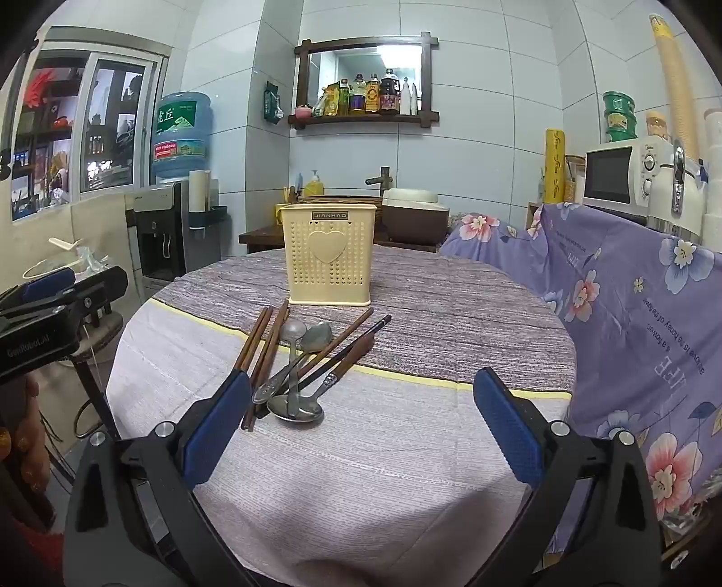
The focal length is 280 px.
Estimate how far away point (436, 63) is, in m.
1.025
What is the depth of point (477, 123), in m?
1.107
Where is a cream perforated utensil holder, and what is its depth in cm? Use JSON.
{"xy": [329, 239], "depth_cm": 40.1}
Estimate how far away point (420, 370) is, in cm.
28.6
